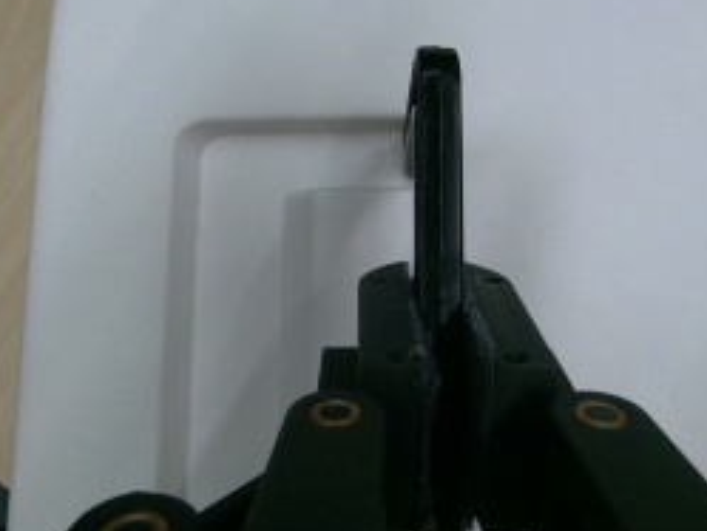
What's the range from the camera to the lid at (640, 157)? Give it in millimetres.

Maybe 171 mm.

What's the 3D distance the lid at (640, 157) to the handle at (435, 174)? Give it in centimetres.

Approximately 9.6 cm.

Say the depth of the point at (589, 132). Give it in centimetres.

It's roughly 17.3 cm from the lens.

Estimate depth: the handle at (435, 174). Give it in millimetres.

Around 104 mm.

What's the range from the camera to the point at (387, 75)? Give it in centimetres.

About 17.9 cm.

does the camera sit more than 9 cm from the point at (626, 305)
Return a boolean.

True

